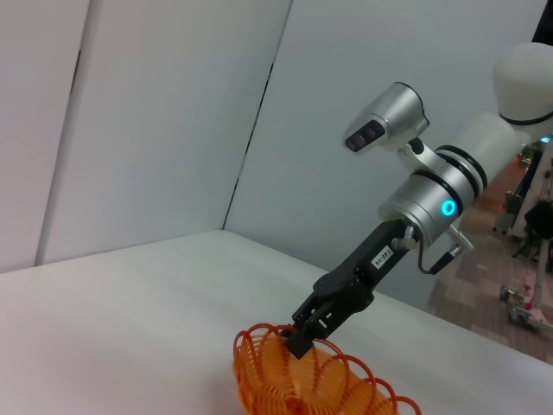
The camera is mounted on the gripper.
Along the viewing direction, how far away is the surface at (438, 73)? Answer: 32.9 in
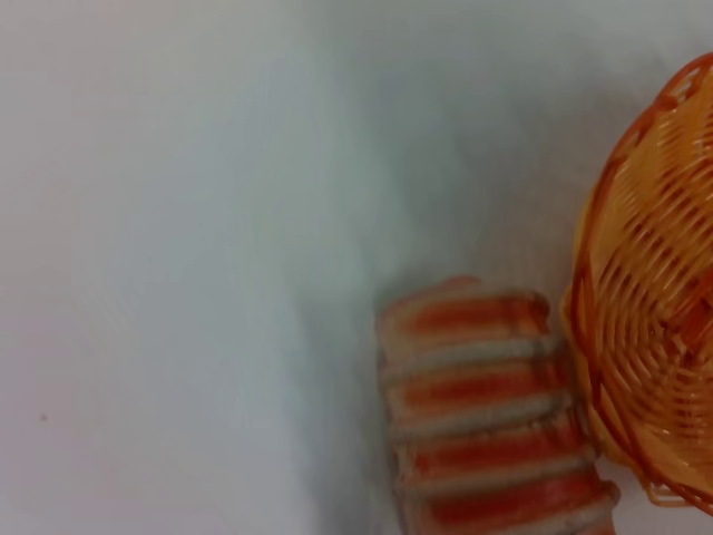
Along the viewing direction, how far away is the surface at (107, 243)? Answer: 8.7 in
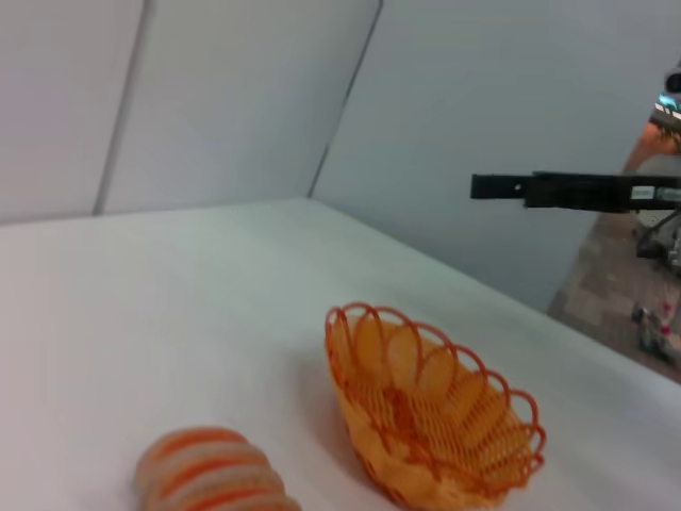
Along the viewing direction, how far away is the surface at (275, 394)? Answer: 17.1 in
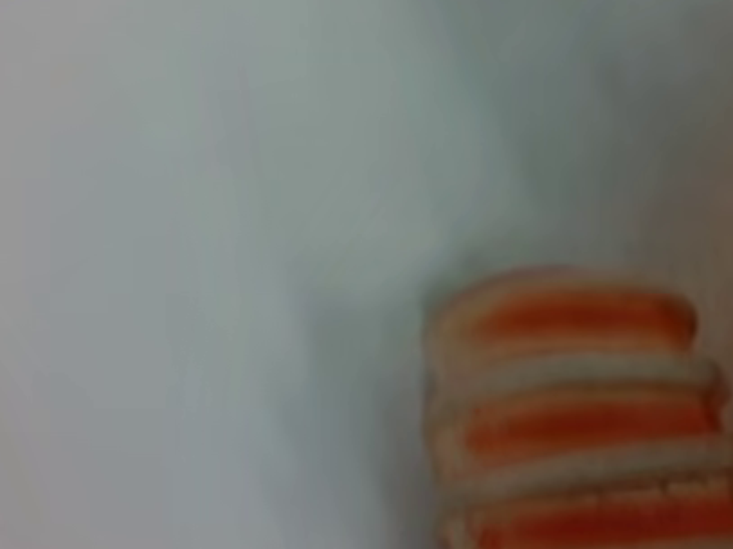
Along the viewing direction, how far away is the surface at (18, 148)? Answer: 9.4 in
